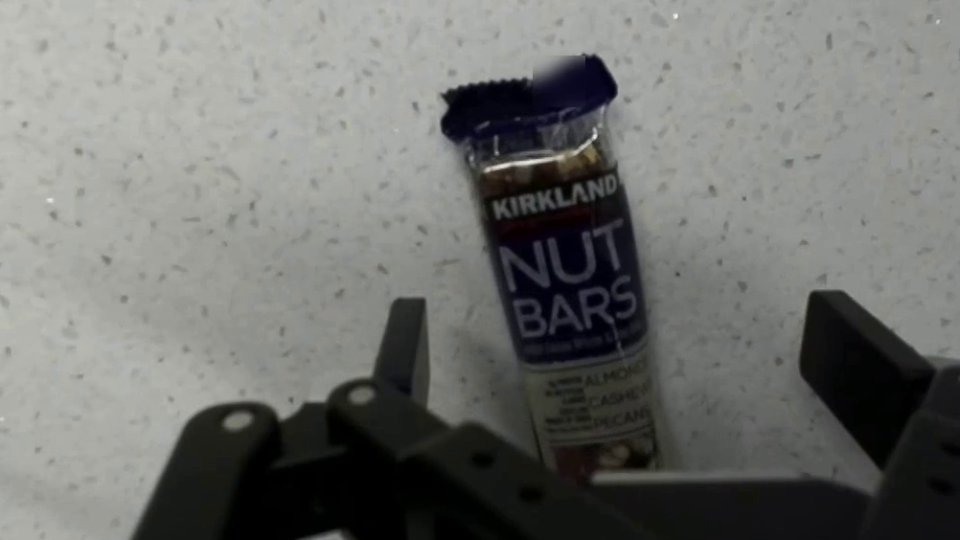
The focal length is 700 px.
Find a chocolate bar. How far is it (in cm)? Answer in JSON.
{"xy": [575, 304], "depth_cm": 16.9}
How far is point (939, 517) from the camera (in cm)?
7.6
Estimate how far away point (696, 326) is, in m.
0.19
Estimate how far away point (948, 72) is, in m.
0.17
